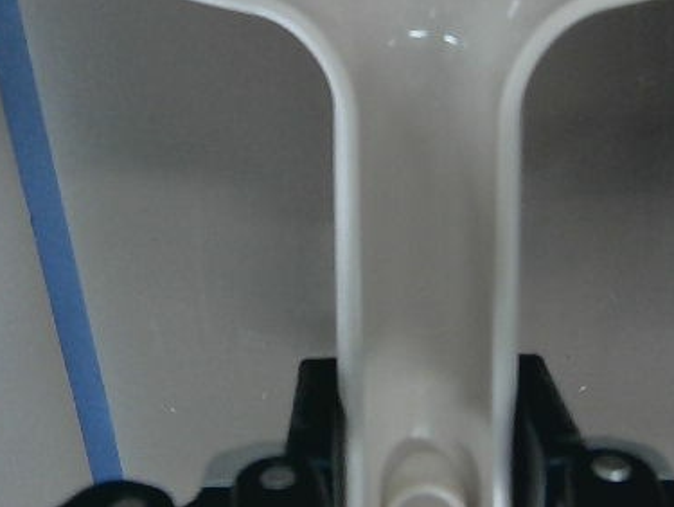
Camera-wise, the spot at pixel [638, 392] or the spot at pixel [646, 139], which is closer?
The spot at pixel [646, 139]
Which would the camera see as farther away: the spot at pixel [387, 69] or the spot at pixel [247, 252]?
The spot at pixel [247, 252]
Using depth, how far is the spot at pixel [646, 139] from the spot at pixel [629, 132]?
Approximately 0.4 centimeters
